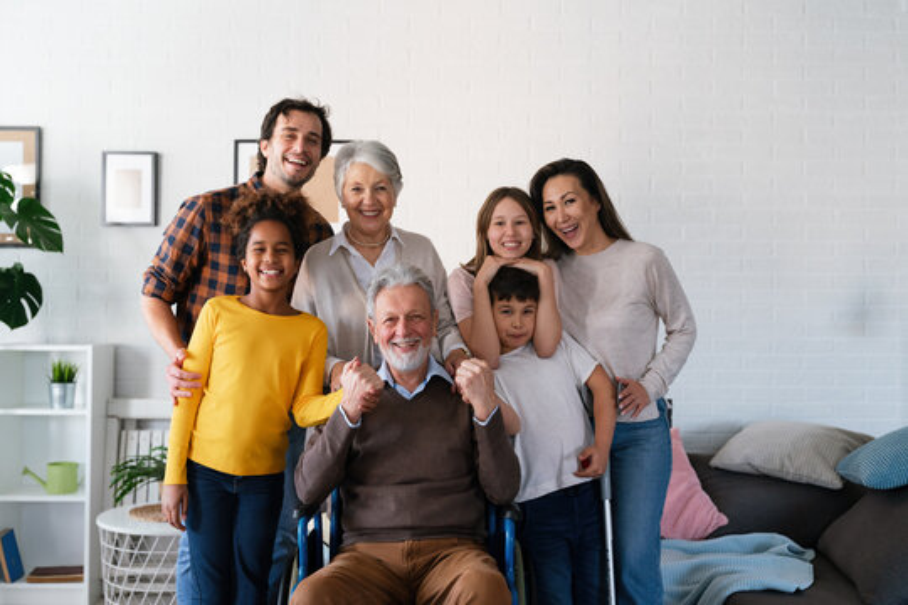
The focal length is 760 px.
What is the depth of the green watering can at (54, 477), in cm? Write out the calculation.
Edges: (22, 474), (79, 474)
Real span ≈ 27.4 cm
Apparent span = 79 − 22 = 57 px
Depth = focal length × real span ÷ apparent span = 760 × 27.4 ÷ 57 = 365.3 cm
